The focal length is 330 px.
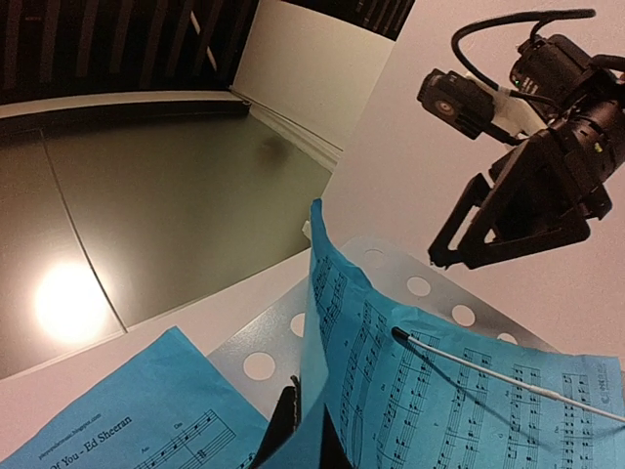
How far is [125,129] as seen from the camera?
3.429ft

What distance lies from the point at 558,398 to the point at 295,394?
0.671 feet

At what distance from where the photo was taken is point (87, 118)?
38.86 inches

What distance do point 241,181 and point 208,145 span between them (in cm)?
24.4

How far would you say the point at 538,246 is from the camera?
14.9cm

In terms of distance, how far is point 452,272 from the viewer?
0.625 metres

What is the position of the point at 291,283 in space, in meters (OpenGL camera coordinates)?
(-0.026, -0.118, -0.701)

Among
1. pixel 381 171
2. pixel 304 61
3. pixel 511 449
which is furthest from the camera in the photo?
pixel 304 61

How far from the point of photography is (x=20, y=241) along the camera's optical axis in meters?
0.543

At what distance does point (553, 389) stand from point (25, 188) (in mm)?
1044

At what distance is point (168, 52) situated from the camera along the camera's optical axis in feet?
4.140

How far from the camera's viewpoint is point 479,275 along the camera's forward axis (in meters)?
0.588

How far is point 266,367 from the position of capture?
0.193 meters

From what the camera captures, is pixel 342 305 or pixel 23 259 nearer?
pixel 342 305

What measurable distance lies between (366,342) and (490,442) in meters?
0.106

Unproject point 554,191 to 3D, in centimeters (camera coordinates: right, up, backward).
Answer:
(14.1, 2.0, -14.9)

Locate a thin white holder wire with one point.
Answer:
[469, 366]
